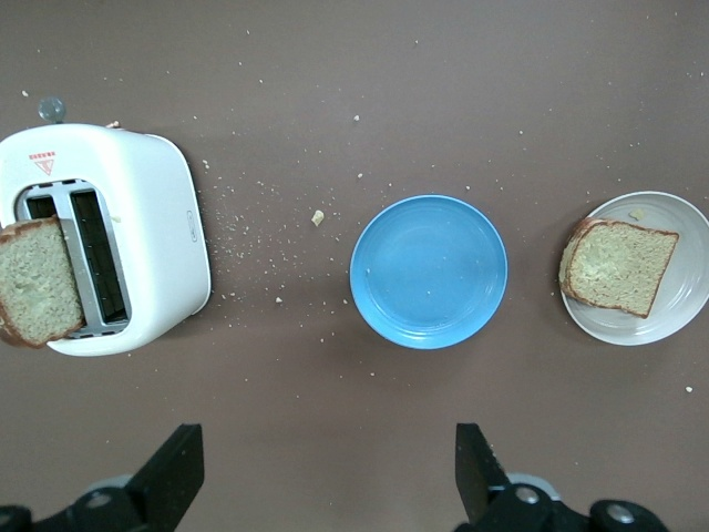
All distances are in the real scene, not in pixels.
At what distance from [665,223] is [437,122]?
1.035ft

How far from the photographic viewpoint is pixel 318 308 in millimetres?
574

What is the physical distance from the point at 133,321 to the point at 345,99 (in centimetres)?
34.5

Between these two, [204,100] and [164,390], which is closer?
[204,100]

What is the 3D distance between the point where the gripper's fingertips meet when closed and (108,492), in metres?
0.079

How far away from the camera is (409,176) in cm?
53.9

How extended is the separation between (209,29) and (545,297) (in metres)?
0.537

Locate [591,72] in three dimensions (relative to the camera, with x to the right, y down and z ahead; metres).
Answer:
(0.280, -0.238, 0.511)

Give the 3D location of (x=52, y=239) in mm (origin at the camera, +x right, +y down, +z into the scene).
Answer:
(-282, -29, 393)

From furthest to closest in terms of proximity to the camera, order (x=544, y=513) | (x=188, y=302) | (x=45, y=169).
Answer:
1. (x=188, y=302)
2. (x=45, y=169)
3. (x=544, y=513)

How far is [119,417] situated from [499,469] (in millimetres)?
642

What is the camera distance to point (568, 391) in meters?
0.590

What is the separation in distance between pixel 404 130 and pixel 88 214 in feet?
1.183

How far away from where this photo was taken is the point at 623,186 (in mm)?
537

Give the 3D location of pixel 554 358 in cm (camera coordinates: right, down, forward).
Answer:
(26.7, 11.9, 58.1)

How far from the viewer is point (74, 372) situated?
1.961 ft

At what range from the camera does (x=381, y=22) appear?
505 mm

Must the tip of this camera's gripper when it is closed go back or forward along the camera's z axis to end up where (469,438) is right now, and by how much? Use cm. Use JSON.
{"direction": "back", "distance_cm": 2.9}

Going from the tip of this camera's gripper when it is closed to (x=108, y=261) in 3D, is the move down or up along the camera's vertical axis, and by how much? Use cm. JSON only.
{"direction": "up", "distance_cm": 7.2}

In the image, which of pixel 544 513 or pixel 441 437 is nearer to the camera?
pixel 544 513

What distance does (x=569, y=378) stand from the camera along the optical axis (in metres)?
0.587

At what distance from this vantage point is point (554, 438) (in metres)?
0.604

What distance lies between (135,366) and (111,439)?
12.4 cm

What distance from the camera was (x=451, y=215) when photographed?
534 millimetres

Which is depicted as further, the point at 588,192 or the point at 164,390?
the point at 164,390

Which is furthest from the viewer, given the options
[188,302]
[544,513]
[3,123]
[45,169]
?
[3,123]

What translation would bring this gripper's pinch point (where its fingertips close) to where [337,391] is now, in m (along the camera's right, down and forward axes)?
(-0.019, 0.106, 0.433)
